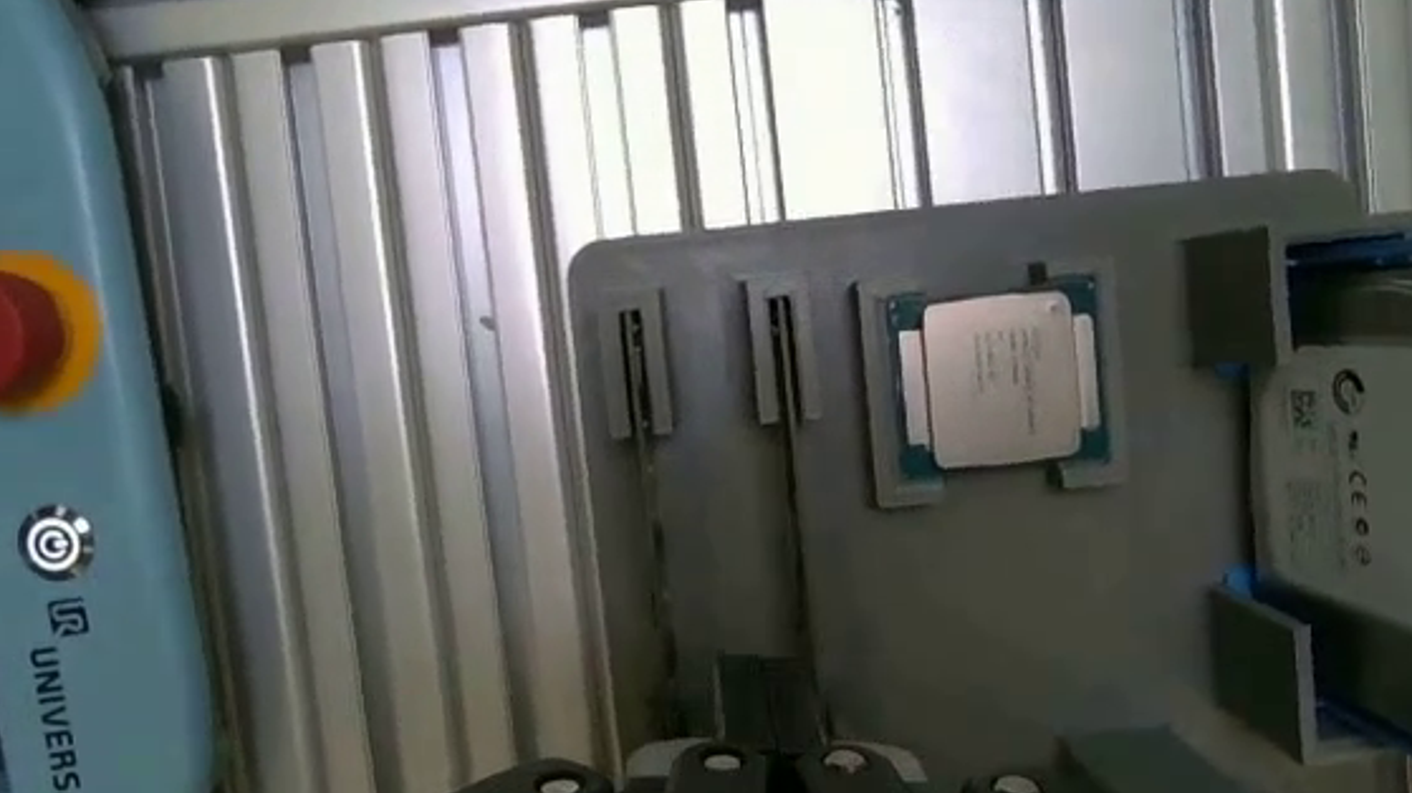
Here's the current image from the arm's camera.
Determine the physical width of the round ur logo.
0.017 meters

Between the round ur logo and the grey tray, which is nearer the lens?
The round ur logo

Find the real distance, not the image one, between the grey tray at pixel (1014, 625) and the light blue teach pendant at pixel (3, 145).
0.273 meters

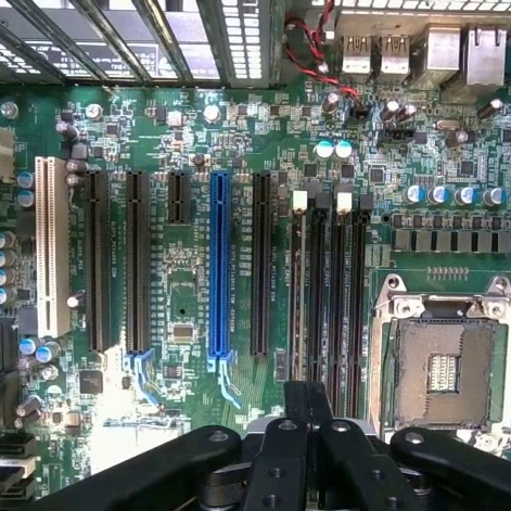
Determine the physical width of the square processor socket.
0.049 meters

